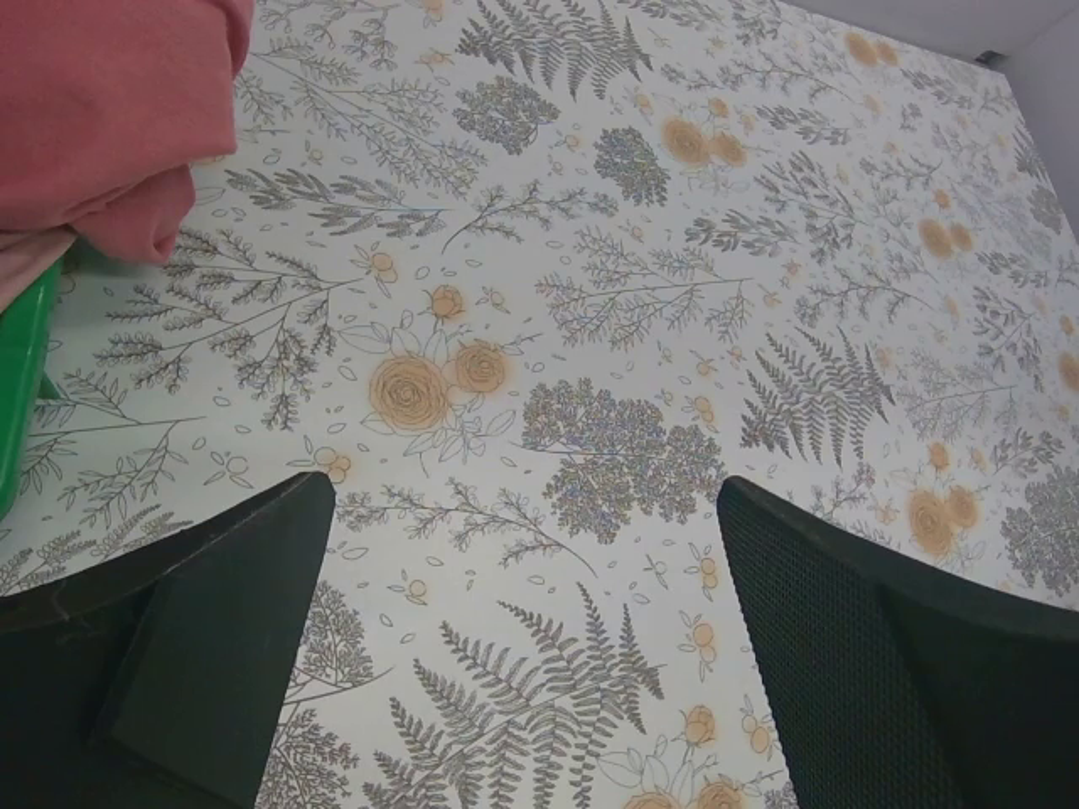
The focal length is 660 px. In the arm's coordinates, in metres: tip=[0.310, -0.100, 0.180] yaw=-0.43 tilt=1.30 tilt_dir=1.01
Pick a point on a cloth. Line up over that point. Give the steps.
Cloth: pixel (113, 85)
Spot straight below the gripper: (365, 581)
Error right in the picture ~ -0.112 m
Error up in the picture ~ 0.125 m
Picture right, in the arm's axes = (cos(yaw), sin(yaw)) = (cos(-0.43), sin(-0.43)) = (0.909, -0.417)
Picture up, in the arm's axes = (-sin(yaw), cos(yaw)) = (0.417, 0.909)
Move = error right * picture right + error up * picture up = -0.112 * (0.909, -0.417) + 0.125 * (0.417, 0.909) = (-0.050, 0.160) m
New position = tip + move = (0.310, -0.100) + (-0.050, 0.160) = (0.260, 0.060) m
Distance to move = sqrt((-0.050)**2 + 0.160**2) = 0.168 m
Already lined up (within 0.02 m)? 0.168 >= 0.02, so no
